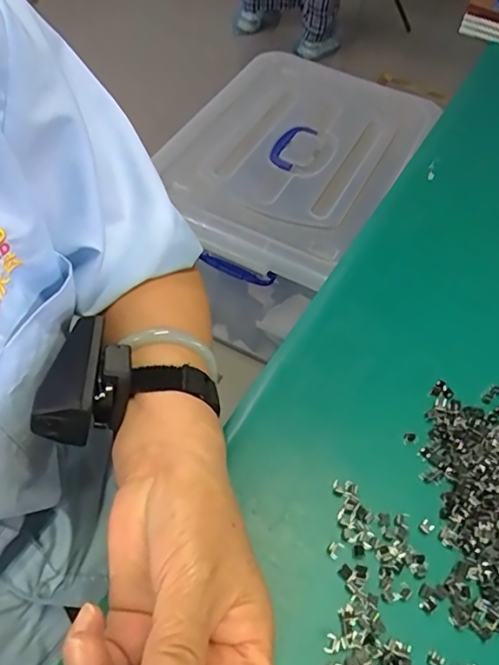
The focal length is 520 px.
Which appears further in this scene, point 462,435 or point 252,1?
point 252,1

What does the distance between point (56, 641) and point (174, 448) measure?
0.242 meters

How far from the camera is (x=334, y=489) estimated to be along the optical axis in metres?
0.316

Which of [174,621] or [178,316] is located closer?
[174,621]

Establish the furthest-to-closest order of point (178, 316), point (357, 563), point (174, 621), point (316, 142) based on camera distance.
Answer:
1. point (316, 142)
2. point (178, 316)
3. point (357, 563)
4. point (174, 621)

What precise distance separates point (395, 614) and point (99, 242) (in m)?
0.257

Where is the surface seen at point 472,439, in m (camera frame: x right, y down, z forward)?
(0.141, 0.068, 0.332)

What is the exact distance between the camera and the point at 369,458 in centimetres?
33.0

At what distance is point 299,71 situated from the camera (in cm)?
128.7

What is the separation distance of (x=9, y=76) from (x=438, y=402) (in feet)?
1.000

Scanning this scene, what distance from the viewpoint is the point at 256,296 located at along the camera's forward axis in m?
1.215

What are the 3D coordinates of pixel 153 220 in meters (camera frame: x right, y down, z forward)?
(-0.059, -0.069, 0.322)

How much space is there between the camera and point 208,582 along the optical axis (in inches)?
7.93

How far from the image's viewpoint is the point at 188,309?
1.090 ft

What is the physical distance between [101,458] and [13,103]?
0.284m

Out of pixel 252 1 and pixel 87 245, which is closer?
pixel 87 245

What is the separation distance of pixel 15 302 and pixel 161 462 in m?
0.110

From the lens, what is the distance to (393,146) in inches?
45.97

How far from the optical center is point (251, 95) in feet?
3.836

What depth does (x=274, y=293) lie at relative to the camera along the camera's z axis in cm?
111.7

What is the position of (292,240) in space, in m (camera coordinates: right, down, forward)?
(0.077, -0.165, 0.938)

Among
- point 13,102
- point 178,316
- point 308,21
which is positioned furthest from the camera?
point 308,21

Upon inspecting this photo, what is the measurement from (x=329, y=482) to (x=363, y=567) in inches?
1.97
